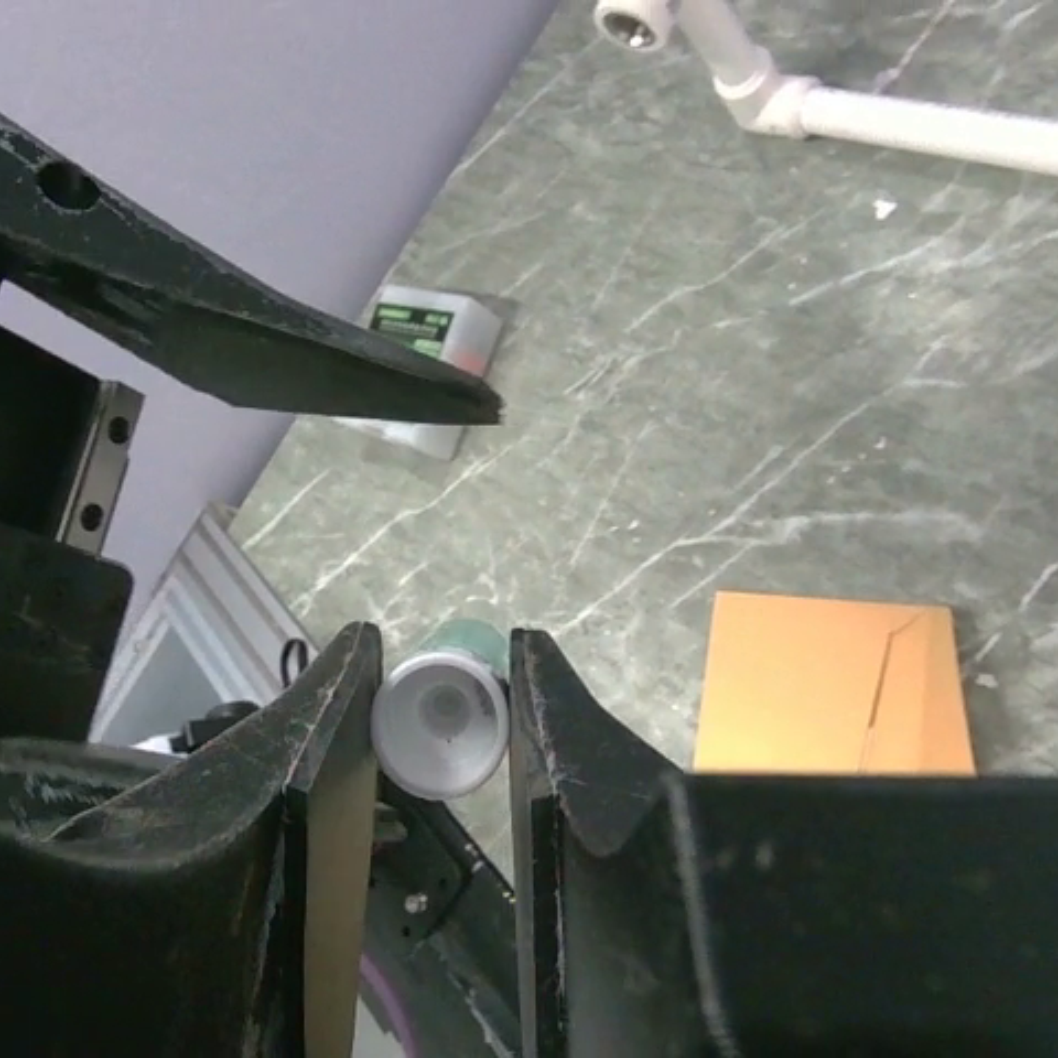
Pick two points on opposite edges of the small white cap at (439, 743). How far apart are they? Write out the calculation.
Real size ~ 2.0 cm
Edge pixels: (439, 651), (439, 799)
Size in pixels = 799 - 651 = 148 px
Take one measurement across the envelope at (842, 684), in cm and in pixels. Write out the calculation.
Real size ~ 12.5 cm
Edge pixels: (705, 682), (960, 686)
Size in pixels = sqrt((960 - 705)**2 + (686 - 682)**2) = 255 px
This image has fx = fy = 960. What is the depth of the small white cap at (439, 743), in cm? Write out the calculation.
Distance = focal length * real size / size in pixels = 960 * 2.0 / 148 = 13.0 cm
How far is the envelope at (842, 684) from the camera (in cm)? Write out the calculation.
Distance = focal length * real size / size in pixels = 960 * 12.5 / 255 = 47.1 cm
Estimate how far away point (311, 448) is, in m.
0.754
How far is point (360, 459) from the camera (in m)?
0.718
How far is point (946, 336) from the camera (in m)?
0.488
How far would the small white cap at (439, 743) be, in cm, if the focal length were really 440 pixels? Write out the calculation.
Distance = focal length * real size / size in pixels = 440 * 2.0 / 148 = 5.9 cm
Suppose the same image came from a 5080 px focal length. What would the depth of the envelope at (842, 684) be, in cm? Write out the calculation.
Distance = focal length * real size / size in pixels = 5080 * 12.5 / 255 = 249.0 cm
